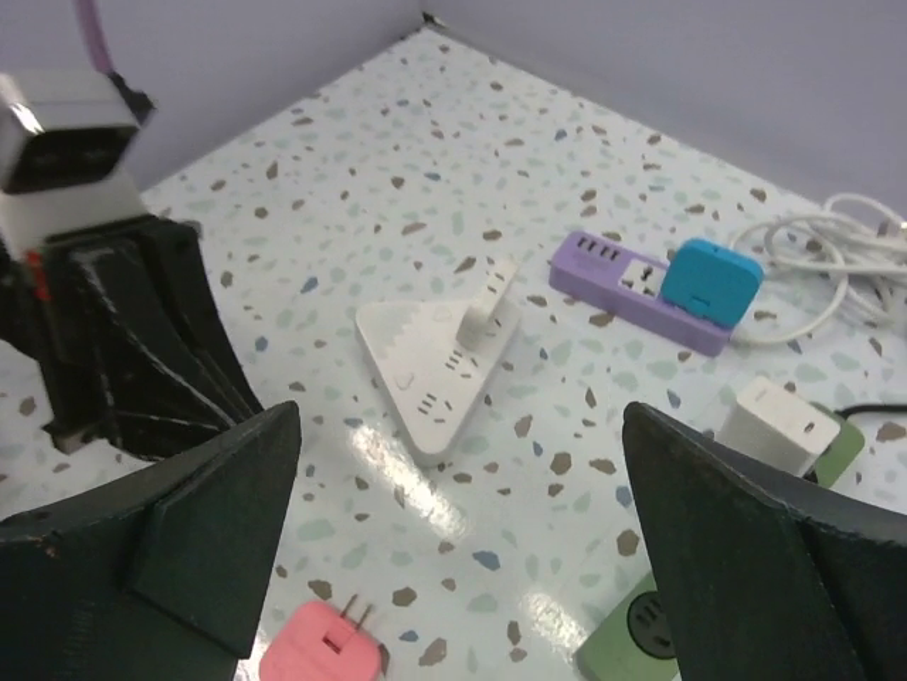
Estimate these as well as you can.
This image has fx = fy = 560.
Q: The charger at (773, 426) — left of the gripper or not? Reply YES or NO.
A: NO
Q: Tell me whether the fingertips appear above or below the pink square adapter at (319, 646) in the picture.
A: The fingertips appear above the pink square adapter at (319, 646) in the picture.
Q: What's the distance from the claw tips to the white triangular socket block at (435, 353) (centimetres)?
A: Looks like 28.0 cm.
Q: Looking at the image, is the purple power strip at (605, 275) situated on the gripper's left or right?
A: Right, I think.
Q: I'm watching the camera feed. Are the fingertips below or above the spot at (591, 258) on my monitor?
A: The fingertips appear below the spot at (591, 258) in the shot.
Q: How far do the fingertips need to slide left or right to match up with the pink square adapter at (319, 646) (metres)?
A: For the pink square adapter at (319, 646): 0.088 m to the left.
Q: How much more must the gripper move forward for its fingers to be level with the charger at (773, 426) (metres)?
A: About 0.094 m.
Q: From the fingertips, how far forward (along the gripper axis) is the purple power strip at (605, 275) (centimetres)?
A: 26.6 cm ahead.
